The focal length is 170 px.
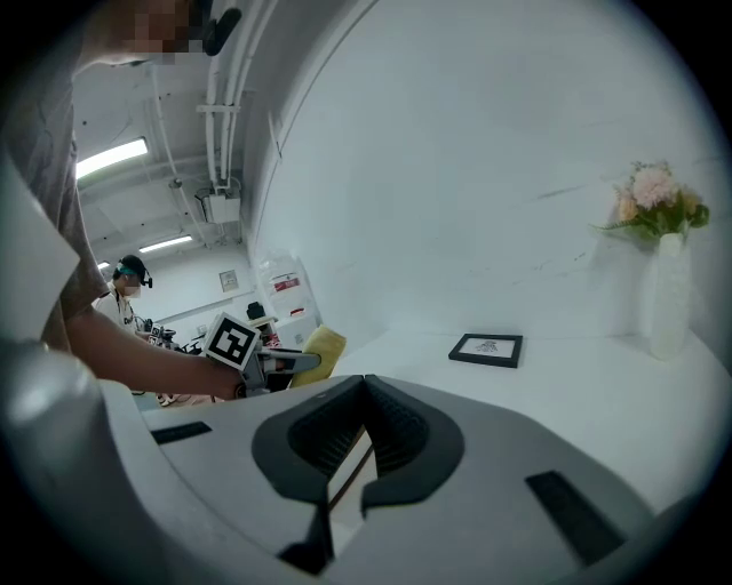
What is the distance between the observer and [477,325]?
0.417 meters

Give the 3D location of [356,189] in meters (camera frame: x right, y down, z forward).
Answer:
(-0.034, -0.402, 0.638)

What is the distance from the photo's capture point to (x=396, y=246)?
1.861 feet

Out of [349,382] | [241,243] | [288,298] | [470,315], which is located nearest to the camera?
[349,382]

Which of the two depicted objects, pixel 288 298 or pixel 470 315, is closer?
pixel 470 315

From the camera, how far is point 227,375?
212 millimetres

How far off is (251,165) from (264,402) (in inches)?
128.68

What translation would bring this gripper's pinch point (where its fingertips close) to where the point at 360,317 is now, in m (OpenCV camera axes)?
(-0.012, 0.086, 0.738)

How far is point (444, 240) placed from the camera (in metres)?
0.436

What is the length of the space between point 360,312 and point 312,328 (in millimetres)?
572

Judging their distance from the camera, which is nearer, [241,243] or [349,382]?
[349,382]

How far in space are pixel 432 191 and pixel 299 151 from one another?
1032mm

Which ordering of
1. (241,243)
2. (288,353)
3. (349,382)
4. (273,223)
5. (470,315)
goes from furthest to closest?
(241,243), (273,223), (470,315), (288,353), (349,382)

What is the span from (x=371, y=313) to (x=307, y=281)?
0.720 meters

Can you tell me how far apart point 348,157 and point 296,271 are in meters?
0.908

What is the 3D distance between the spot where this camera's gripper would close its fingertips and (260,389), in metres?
0.240

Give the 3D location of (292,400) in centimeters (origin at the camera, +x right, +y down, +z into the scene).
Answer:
(-3.5, 5.4, 7.2)

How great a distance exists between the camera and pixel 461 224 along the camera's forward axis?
0.388 meters

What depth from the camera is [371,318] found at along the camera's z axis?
783 mm

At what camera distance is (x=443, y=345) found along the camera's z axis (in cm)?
45.0

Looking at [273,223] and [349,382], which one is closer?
[349,382]

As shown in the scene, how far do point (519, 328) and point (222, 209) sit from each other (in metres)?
3.975

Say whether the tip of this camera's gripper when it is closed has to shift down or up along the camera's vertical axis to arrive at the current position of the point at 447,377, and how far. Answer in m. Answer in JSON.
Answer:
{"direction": "down", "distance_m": 0.134}

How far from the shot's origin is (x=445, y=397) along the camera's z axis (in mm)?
75

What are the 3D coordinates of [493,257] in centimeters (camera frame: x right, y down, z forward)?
(30.4, -7.4, 35.0)

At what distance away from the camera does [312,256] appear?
1096 millimetres

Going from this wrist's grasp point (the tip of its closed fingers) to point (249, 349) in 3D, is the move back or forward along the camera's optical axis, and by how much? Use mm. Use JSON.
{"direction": "forward", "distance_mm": 114}
